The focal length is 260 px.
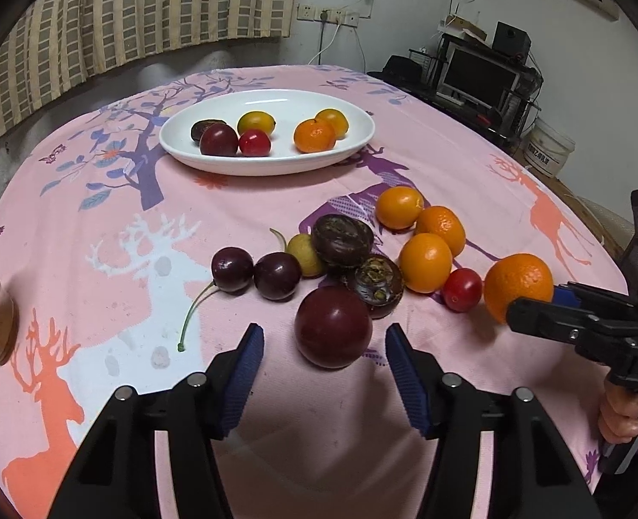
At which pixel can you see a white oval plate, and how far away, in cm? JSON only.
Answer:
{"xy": [353, 148], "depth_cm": 22.4}

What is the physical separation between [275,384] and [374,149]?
280 mm

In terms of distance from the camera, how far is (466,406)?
0.195 feet

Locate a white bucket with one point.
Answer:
(549, 148)

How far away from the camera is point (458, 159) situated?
1.057ft

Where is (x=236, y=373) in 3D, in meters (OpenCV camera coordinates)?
(-0.029, 0.040, 0.083)

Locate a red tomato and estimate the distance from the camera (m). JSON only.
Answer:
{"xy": [462, 283], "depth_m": 0.151}

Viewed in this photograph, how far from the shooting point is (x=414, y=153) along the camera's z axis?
0.309 meters

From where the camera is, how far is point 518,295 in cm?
10.5

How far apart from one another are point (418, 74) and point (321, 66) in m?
0.715

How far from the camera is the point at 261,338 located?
0.390 feet

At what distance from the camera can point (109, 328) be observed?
0.124 meters

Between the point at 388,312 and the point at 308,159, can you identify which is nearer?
the point at 388,312

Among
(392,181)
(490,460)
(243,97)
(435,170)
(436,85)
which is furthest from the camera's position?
(436,85)

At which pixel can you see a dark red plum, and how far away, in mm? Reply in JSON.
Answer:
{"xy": [333, 327], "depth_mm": 115}

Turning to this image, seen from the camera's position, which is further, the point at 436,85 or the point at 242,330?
the point at 436,85

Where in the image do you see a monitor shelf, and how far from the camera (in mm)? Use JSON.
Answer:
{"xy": [481, 78], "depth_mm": 980}

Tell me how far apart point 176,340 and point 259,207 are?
0.121m

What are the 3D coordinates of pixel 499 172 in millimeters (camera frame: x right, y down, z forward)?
(283, -139, 323)

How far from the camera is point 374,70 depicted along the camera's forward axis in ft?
3.791

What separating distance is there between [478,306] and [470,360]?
0.153 ft

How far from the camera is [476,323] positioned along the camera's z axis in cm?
15.8
